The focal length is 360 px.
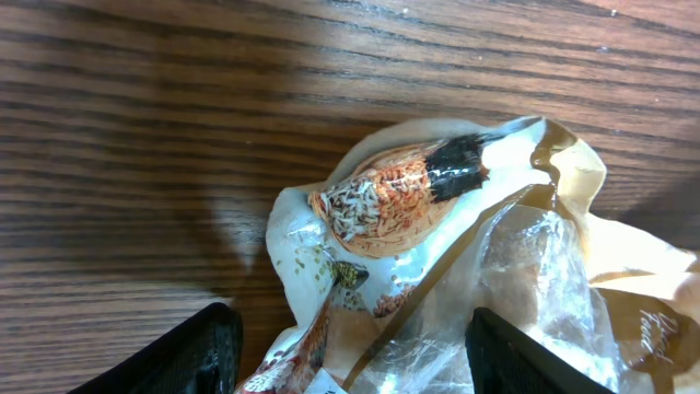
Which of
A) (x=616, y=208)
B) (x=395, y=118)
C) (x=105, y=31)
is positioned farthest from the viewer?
(x=616, y=208)

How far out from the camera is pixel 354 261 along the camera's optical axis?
0.279ft

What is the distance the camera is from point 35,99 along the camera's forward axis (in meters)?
0.07

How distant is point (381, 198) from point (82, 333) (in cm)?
9.2

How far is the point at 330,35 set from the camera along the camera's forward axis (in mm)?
81

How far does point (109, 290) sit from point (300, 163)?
6.2 centimetres

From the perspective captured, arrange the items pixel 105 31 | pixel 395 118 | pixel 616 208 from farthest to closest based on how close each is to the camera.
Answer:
pixel 616 208
pixel 395 118
pixel 105 31

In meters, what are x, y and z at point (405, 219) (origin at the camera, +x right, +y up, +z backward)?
(0.012, -0.005, -0.083)

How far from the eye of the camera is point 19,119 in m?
0.07

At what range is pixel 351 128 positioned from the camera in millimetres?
91

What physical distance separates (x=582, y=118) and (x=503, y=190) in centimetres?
3.7

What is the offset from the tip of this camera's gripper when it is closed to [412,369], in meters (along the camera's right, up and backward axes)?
(0.018, -0.013, -0.001)

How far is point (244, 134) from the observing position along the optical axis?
8.6 centimetres

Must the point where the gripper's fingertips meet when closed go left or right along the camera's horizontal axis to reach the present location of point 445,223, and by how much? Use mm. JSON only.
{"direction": "right", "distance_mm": 24}

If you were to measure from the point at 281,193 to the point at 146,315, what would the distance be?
54 millimetres

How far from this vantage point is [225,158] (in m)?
0.09

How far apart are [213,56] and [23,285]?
0.08 meters

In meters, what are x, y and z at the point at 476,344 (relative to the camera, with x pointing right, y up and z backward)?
(0.032, -0.038, -0.091)

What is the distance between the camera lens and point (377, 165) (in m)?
0.08

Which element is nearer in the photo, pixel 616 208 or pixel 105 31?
pixel 105 31

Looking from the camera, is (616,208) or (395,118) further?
(616,208)

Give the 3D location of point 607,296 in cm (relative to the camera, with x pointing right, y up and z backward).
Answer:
(8.6, -3.3, -11.8)

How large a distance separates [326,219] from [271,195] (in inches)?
0.78

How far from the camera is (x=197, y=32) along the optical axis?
0.08m

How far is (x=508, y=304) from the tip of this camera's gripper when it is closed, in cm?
4.4

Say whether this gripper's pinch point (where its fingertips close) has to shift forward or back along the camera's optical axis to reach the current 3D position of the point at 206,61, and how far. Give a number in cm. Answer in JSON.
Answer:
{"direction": "back", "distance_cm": 1.7}

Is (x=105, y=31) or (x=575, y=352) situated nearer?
(x=105, y=31)
